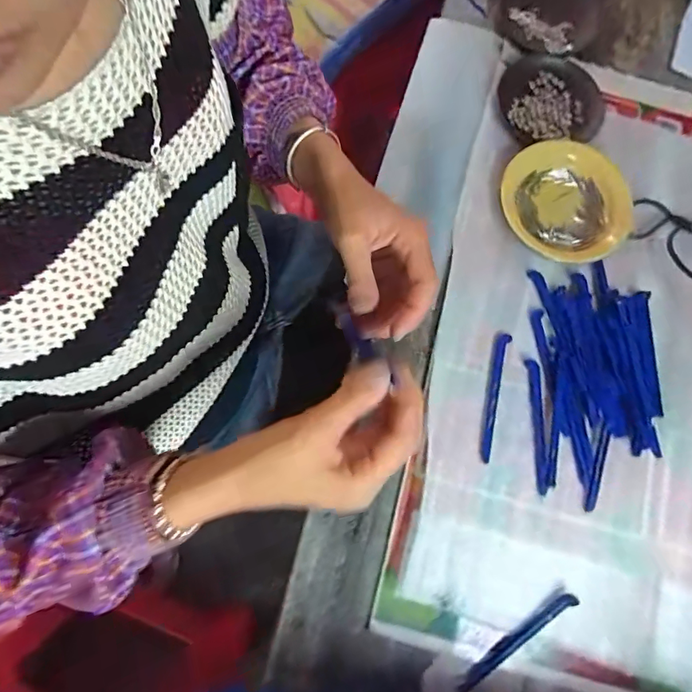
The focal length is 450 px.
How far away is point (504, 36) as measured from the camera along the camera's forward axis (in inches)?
20.15

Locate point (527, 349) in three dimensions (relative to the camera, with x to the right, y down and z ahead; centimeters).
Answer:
(17.6, 0.4, 43.7)

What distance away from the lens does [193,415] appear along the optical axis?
39.6 centimetres

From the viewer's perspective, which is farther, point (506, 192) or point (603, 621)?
point (506, 192)

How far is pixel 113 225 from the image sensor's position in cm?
23.1

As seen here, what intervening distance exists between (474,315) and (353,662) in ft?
1.05

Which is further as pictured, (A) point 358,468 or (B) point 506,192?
(B) point 506,192

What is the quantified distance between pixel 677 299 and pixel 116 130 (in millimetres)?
504

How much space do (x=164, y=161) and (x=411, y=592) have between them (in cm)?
36.9

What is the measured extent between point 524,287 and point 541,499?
0.20 metres

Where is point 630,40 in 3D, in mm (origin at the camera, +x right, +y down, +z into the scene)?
(329, -353, 521)

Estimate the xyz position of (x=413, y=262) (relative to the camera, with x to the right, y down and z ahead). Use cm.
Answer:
(4.6, -5.7, 30.7)

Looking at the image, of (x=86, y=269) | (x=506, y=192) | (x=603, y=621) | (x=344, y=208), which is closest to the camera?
(x=86, y=269)

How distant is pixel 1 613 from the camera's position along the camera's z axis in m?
0.24

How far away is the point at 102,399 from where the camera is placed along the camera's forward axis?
31.6 centimetres

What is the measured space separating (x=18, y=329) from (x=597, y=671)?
484mm

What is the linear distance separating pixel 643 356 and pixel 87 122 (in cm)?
47.7

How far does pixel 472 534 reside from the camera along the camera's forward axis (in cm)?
39.8

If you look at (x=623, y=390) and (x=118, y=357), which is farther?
(x=623, y=390)

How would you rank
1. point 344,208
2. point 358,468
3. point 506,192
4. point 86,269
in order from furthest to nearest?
point 506,192, point 344,208, point 358,468, point 86,269

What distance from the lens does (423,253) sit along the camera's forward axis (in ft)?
1.01

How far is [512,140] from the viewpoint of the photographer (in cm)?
47.6

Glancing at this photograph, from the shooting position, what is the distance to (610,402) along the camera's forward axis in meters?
0.42
